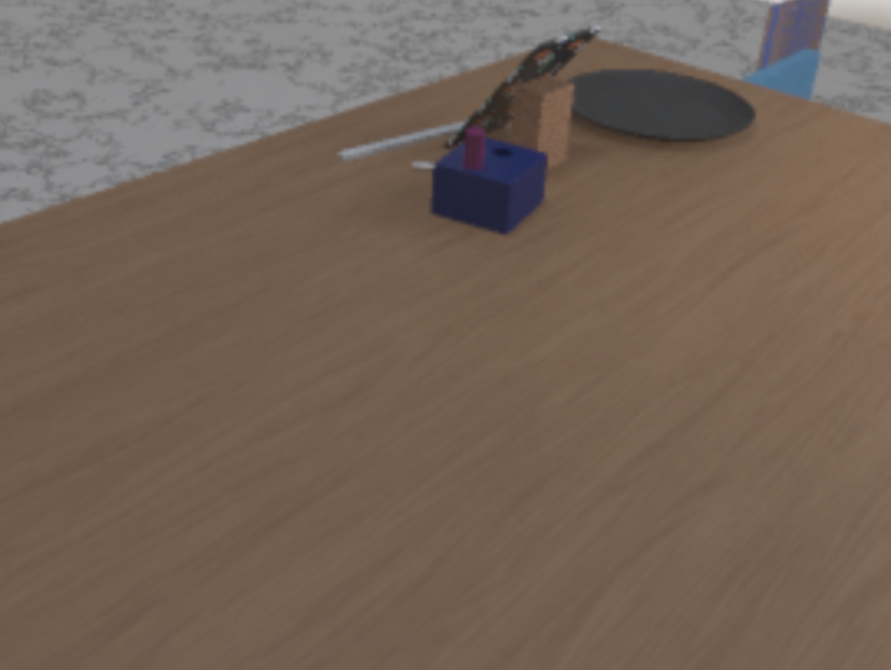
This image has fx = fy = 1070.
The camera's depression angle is 33°.
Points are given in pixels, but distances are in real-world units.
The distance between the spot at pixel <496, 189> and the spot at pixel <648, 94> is 19.9 inches.
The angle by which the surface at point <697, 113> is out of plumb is 88°.
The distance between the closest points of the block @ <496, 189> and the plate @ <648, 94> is 8.2 inches.
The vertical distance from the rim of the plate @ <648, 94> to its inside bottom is 0.7 inches.
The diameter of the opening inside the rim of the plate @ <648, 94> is 10.1 inches.
